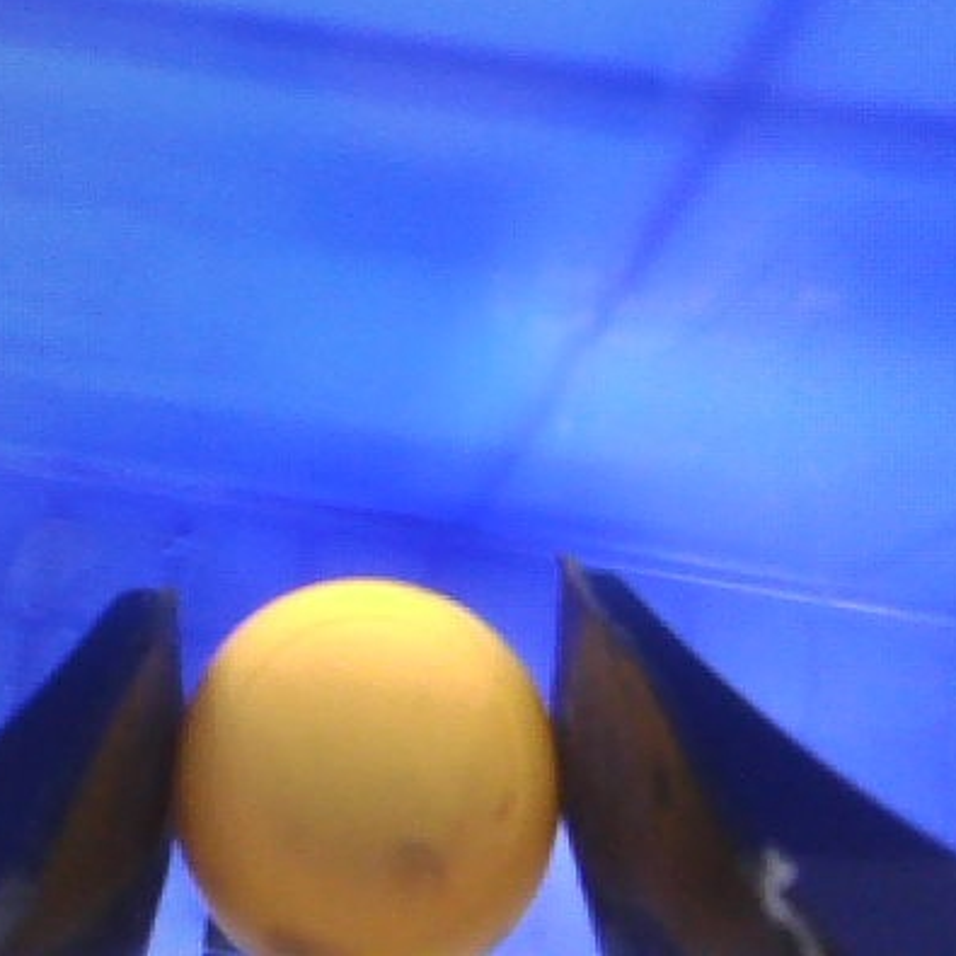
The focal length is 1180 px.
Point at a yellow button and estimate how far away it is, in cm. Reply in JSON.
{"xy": [371, 766], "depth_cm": 10.3}
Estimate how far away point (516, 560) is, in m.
0.18
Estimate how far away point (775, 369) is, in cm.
11.3
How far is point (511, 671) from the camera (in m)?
0.12
